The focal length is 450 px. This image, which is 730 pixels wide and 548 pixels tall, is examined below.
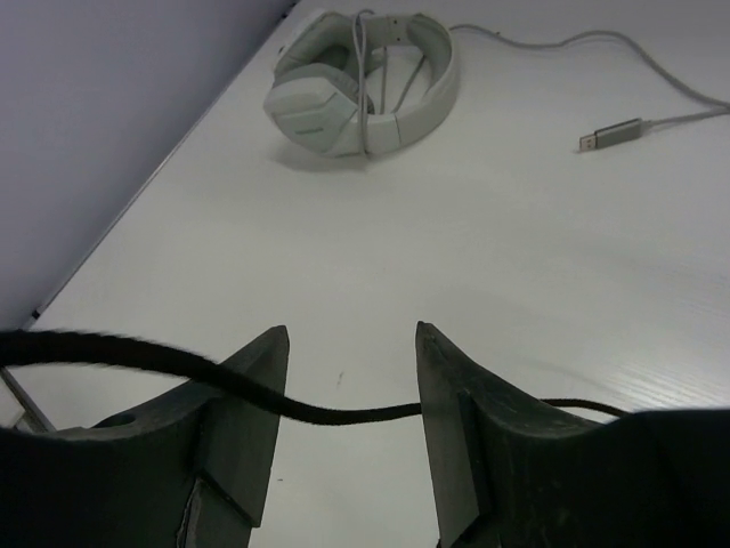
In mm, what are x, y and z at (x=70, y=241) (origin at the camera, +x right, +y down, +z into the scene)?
(-421, -51, 633)

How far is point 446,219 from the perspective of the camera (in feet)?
1.32

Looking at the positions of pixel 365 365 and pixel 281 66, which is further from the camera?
pixel 281 66

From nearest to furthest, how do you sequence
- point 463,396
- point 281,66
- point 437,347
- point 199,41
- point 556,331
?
point 463,396 → point 437,347 → point 556,331 → point 281,66 → point 199,41

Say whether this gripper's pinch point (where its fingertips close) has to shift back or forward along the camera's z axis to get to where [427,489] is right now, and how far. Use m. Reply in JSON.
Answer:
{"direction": "forward", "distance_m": 0.150}

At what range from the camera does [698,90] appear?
36.9 cm

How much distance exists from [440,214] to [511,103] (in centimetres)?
14.0

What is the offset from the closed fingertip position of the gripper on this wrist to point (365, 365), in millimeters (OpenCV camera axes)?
(4, 51, 212)

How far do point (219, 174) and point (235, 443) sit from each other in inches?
20.92

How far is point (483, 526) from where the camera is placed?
6.9 centimetres

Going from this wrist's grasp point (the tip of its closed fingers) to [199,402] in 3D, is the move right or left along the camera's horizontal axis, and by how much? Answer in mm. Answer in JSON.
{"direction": "left", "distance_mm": 26}

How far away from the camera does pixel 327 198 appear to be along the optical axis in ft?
1.55

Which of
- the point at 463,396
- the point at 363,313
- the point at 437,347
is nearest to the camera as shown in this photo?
the point at 463,396

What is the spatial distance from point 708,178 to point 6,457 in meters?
0.42

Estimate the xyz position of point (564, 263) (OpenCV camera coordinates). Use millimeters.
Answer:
(149, -11, 340)

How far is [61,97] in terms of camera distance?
0.57 m

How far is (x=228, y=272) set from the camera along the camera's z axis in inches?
18.67

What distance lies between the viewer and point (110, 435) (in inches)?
2.39

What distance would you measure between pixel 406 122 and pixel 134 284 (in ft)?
1.19

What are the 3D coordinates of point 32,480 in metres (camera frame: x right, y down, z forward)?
(-0.031, 0.019, 0.042)

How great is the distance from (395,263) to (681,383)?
22.4 centimetres

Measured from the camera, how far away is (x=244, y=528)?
9.7 centimetres

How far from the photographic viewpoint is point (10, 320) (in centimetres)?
60.3

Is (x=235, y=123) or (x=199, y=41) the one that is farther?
(x=199, y=41)

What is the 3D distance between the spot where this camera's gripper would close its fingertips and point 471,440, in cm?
8.0

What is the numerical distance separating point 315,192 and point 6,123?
397 millimetres

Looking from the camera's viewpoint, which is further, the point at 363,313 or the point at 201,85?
the point at 201,85
